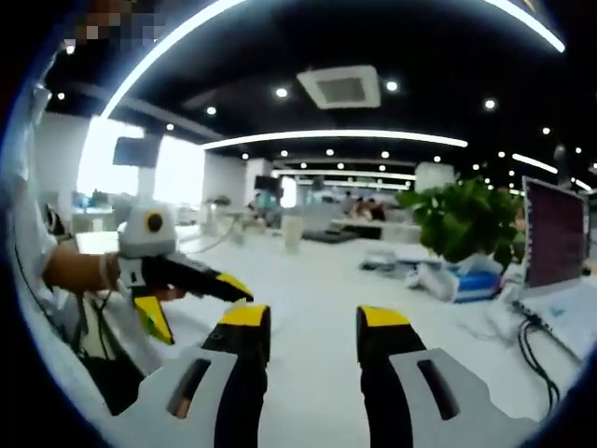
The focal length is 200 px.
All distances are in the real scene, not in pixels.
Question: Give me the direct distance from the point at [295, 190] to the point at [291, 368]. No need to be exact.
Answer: 496 cm

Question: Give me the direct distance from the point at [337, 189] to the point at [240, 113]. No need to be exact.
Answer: 310 cm

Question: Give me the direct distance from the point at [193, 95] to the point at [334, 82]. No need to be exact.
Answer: 268 cm

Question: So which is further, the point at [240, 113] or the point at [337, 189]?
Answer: The point at [337, 189]

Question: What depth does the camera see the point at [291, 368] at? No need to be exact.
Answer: 16 cm

